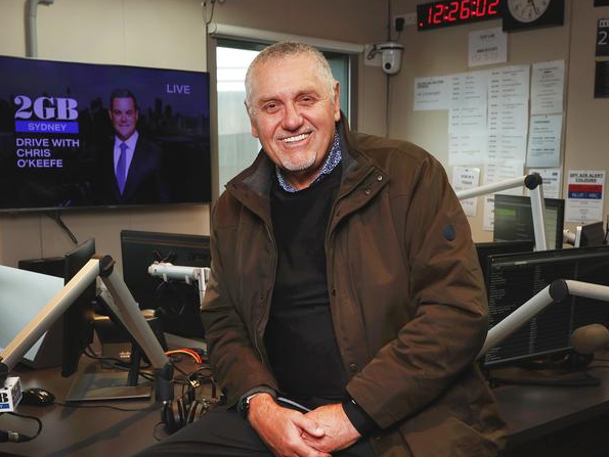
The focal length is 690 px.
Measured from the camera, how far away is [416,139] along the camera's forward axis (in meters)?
5.24

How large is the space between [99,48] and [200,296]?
88.5 inches

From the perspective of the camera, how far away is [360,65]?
519cm

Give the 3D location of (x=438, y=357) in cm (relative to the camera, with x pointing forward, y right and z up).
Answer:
(143, 28, -27)

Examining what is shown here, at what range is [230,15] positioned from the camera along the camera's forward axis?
440 centimetres

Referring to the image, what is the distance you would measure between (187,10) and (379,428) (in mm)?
3360

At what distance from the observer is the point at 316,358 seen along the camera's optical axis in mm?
1575

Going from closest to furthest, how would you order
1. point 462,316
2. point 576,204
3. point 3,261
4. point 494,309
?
point 462,316
point 494,309
point 3,261
point 576,204

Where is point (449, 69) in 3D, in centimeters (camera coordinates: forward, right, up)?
(494, 104, 114)

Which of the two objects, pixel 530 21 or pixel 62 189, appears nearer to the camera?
pixel 62 189

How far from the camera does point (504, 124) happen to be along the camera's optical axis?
4609 mm

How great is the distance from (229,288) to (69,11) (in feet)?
8.37

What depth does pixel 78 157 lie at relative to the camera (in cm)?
371

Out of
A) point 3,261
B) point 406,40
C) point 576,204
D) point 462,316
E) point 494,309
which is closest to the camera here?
point 462,316

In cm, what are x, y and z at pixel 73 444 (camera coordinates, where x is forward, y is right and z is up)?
(153, -51, -48)

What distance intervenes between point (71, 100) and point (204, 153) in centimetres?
88

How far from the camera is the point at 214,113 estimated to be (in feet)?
14.3

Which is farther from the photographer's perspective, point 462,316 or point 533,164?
point 533,164

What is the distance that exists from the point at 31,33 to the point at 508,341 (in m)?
2.82

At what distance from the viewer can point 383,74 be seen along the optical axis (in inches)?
211

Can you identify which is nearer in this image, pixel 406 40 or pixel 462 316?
pixel 462 316

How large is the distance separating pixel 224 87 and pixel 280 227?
3.00m

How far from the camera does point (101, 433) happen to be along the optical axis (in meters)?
1.59
